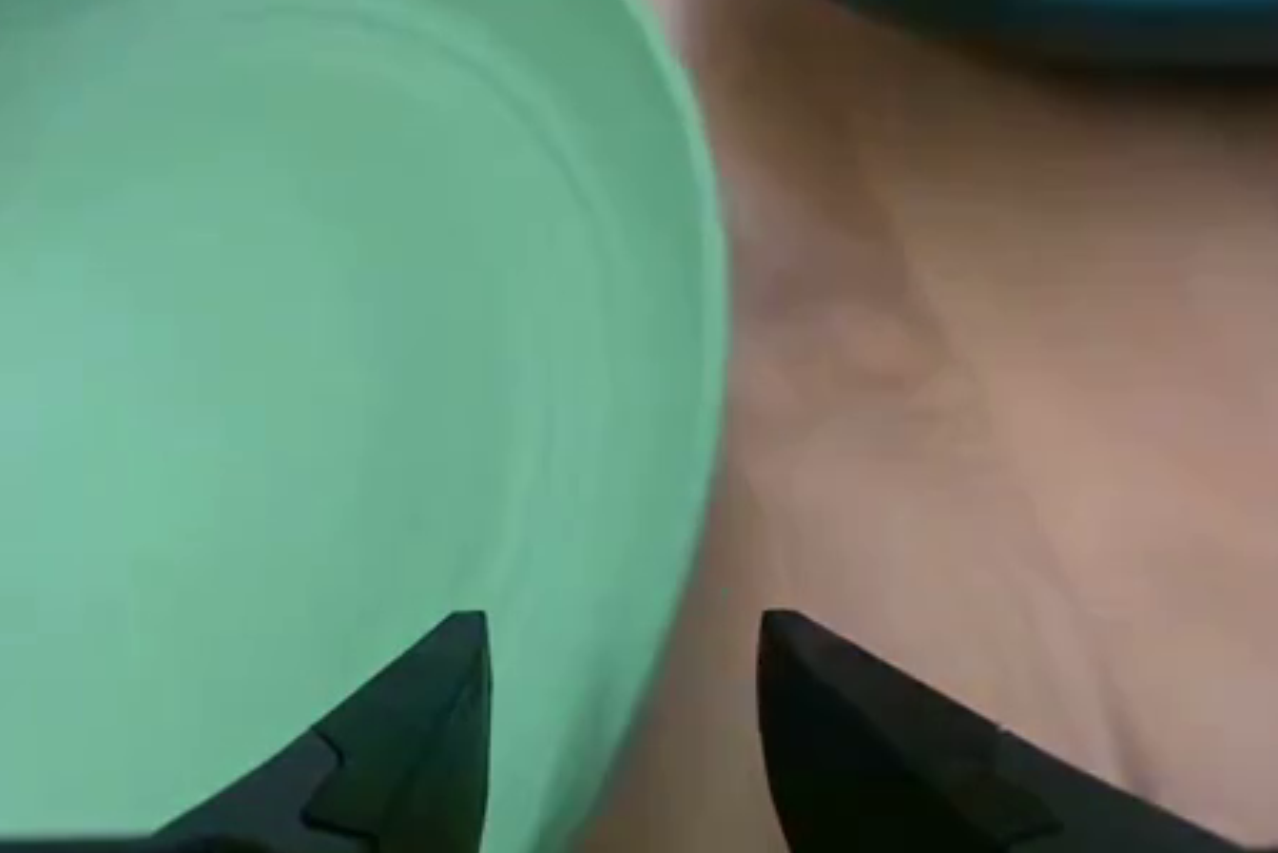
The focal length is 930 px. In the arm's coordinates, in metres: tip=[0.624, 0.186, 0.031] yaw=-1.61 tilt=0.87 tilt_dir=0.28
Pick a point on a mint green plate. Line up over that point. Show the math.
Mint green plate: at (175, 303)
Going straight down, the gripper lands at: (660, 700)
Error right in the picture ≈ -0.089 m
Error up in the picture ≈ 0.085 m
Picture right, in the arm's axes = (cos(yaw), sin(yaw)) = (cos(-1.61), sin(-1.61)) = (-0.039, -0.999)
Picture up, in the arm's axes = (-sin(yaw), cos(yaw)) = (0.999, -0.039)
Move = error right * picture right + error up * picture up = -0.089 * (-0.039, -0.999) + 0.085 * (0.999, -0.039) = (0.088, 0.086) m
Goal = tip + move = (0.624, 0.186) + (0.088, 0.086) = (0.712, 0.272) m
Length of the move = sqrt(0.088^2 + 0.086^2) = 0.123 m
Lined up before moving (within 0.02 m)? 0.123 >= 0.02, so no
